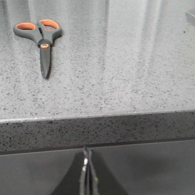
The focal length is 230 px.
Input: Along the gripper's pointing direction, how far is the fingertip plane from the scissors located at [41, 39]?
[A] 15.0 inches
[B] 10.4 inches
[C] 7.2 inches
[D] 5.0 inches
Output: B
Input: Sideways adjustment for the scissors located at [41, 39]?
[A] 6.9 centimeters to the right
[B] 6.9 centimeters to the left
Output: B
